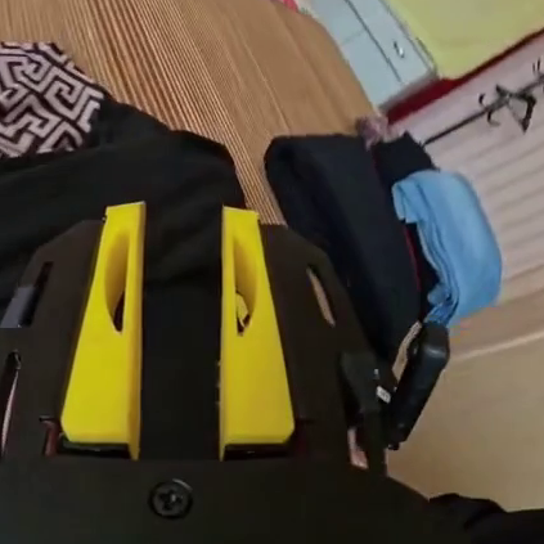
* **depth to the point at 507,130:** 190 cm
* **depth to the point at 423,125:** 211 cm
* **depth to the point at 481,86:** 188 cm
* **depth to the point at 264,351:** 8 cm
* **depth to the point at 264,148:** 50 cm
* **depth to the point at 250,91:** 54 cm
